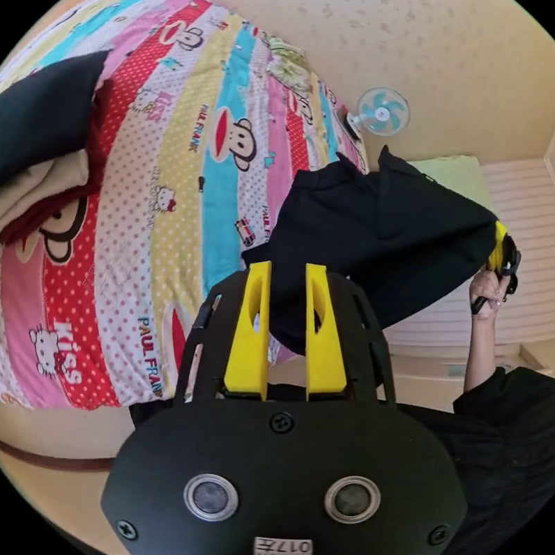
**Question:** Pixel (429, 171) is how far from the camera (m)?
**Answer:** roughly 1.559m

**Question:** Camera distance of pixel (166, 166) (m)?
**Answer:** roughly 0.356m

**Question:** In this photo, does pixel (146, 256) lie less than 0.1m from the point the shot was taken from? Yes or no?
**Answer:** no

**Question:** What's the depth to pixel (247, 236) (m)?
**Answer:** roughly 0.520m

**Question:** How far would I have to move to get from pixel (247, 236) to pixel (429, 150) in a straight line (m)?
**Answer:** roughly 2.276m

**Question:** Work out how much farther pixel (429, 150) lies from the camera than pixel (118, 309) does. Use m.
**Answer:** roughly 1.130m

